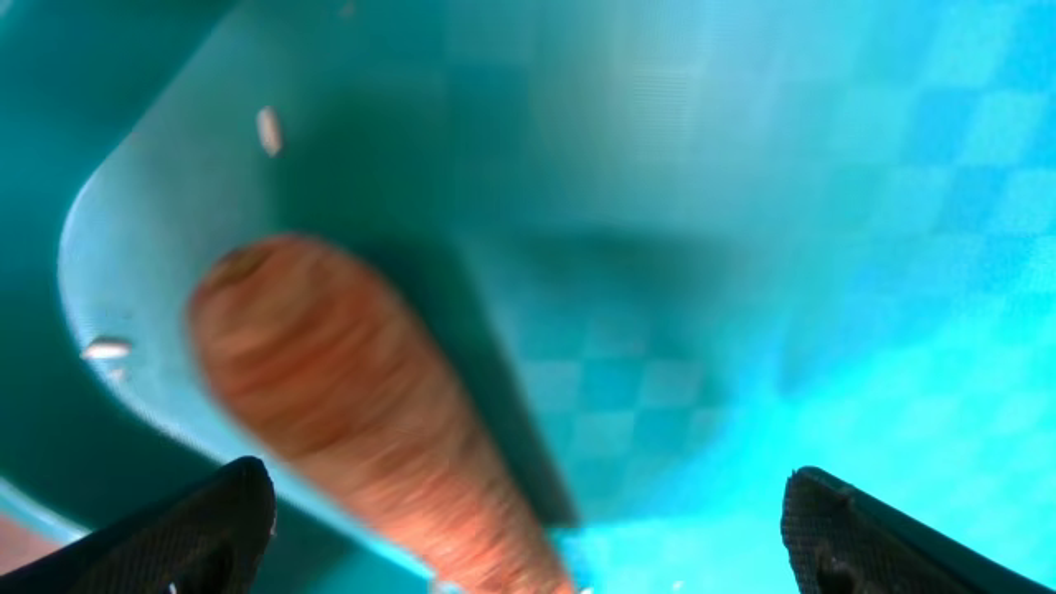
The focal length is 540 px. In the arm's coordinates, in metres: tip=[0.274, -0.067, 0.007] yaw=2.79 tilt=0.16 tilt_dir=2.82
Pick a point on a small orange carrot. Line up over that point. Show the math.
Small orange carrot: pixel (357, 388)
Spot straight below the gripper: (512, 427)
Gap right in the image ≈ -0.027 m
Gap up in the image ≈ 0.020 m
Image right, in the arm's axes = (cos(yaw), sin(yaw)) = (cos(2.79), sin(2.79)) = (-0.939, 0.344)
Image up, in the arm's axes = (-sin(yaw), cos(yaw)) = (-0.344, -0.939)
Move = gap right × image right + gap up × image up = -0.027 × (-0.939, 0.344) + 0.020 × (-0.344, -0.939) = (0.018, -0.028) m
New position = tip + move = (0.274, -0.067) + (0.018, -0.028) = (0.292, -0.095) m
Length of the move = √(0.018² + (-0.028)²) = 0.033 m
Lined up before the move (within 0.02 m)? 0.033 ≥ 0.02, so no
